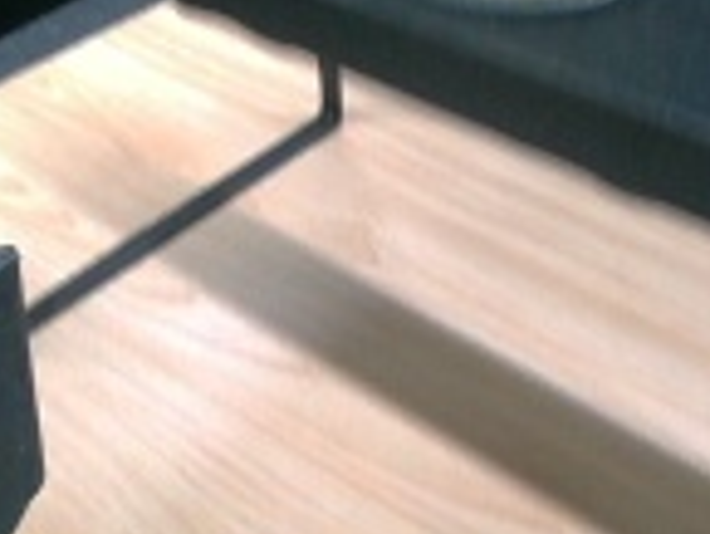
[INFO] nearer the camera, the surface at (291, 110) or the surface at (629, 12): the surface at (629, 12)
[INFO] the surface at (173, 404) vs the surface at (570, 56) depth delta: 19.7cm
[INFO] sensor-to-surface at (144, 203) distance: 42.3cm
